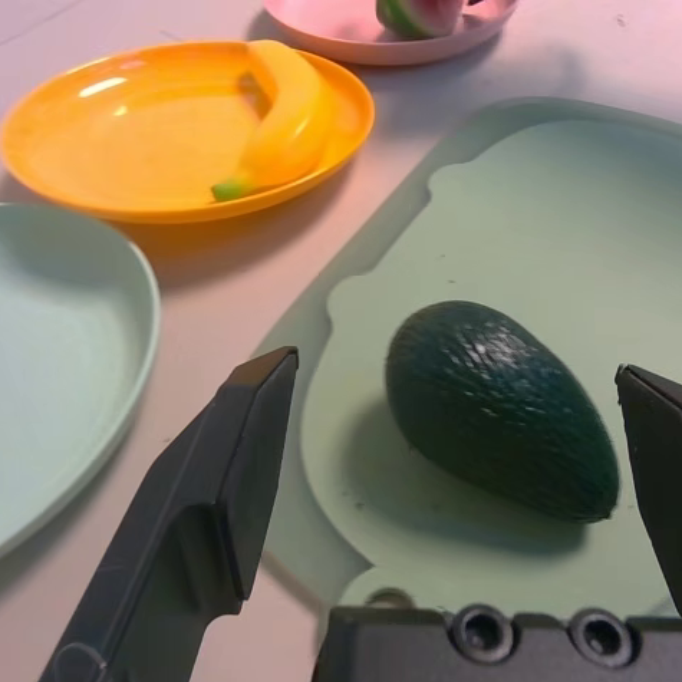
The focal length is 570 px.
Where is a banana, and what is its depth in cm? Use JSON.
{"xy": [285, 150], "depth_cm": 29.5}
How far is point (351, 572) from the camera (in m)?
0.19
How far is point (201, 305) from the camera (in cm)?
27.3
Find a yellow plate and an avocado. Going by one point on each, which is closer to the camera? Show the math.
Yellow plate: pixel (128, 137), depth ~ 34.7 cm
Avocado: pixel (486, 402), depth ~ 16.6 cm
Compare the depths: 16.6 < 34.7
Closer: avocado
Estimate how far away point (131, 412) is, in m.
0.21
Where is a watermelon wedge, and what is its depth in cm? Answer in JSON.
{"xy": [421, 22], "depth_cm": 38.6}
